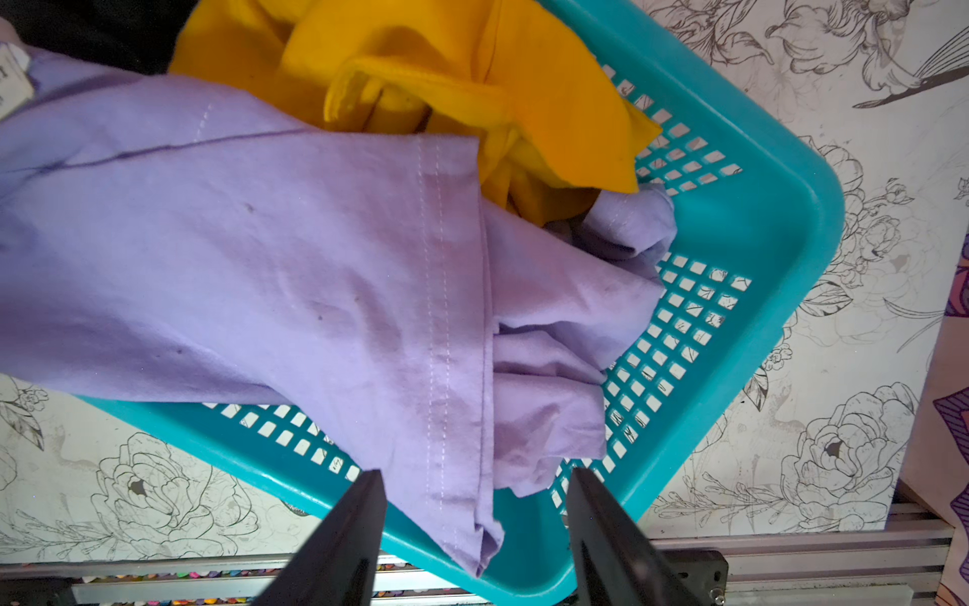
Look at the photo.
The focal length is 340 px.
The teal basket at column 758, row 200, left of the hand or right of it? right
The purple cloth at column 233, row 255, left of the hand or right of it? left
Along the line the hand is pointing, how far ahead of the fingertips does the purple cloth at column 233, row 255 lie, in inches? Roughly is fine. 2 in
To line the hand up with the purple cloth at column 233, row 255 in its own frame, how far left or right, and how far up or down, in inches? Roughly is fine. left by 4 in, up by 2 in
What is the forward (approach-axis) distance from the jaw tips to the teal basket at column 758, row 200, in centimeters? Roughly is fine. 11 cm
